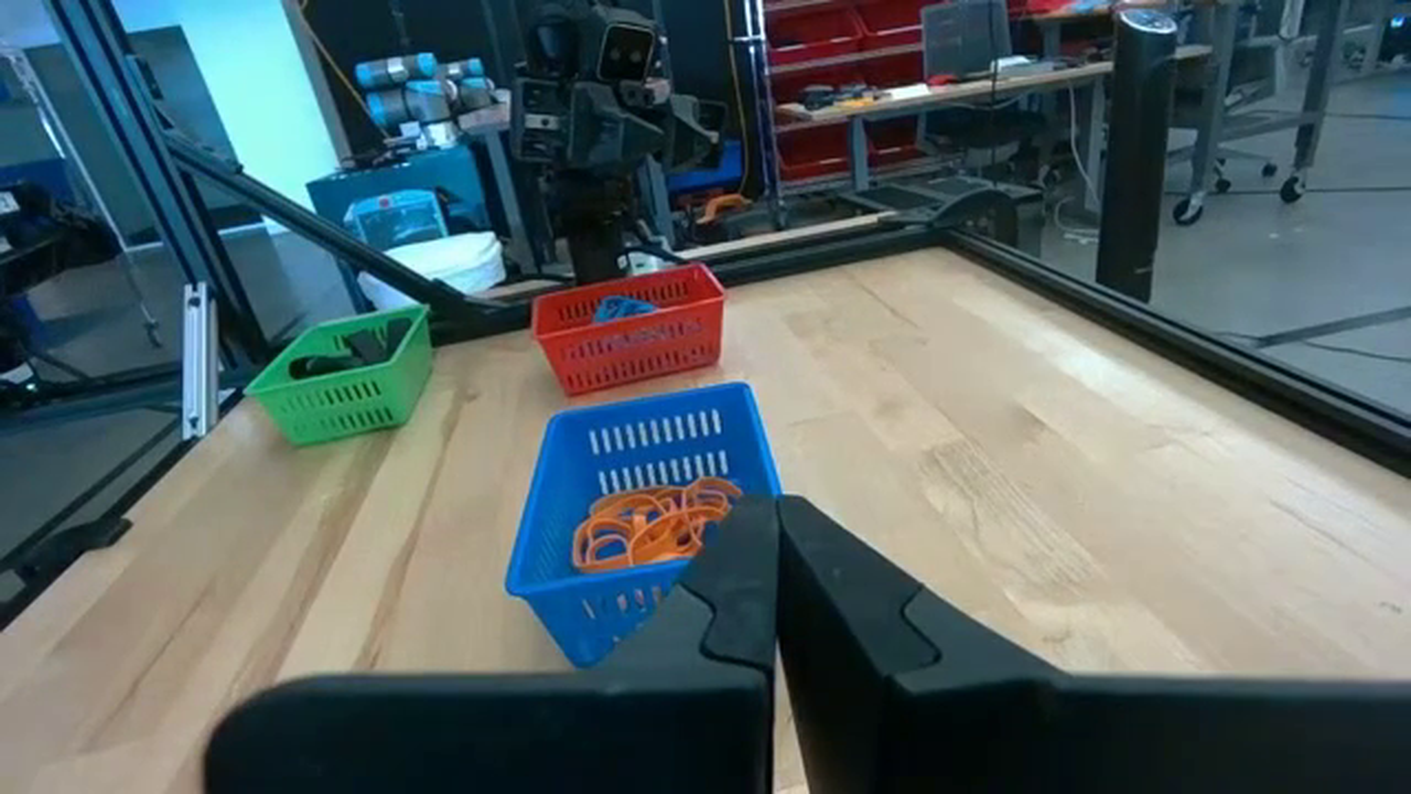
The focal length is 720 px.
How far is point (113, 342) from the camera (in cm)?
354.3
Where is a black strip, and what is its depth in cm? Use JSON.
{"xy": [1330, 329], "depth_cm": 215.3}
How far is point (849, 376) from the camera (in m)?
0.524
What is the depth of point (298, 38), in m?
3.862
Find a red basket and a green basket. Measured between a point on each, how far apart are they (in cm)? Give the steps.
Red basket: pixel (633, 349), depth ≈ 55.1 cm
Green basket: pixel (345, 404), depth ≈ 54.7 cm
Offset across the image ≈ 22.6 cm
Depth offset = 55.1 − 54.7 = 0.4 cm
Straight-line distance = √(offset across the image² + depth offset²) = √(22.6² + 0.4²) = 22.6 cm
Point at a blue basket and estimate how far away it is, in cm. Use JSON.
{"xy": [669, 440], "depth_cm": 40.9}
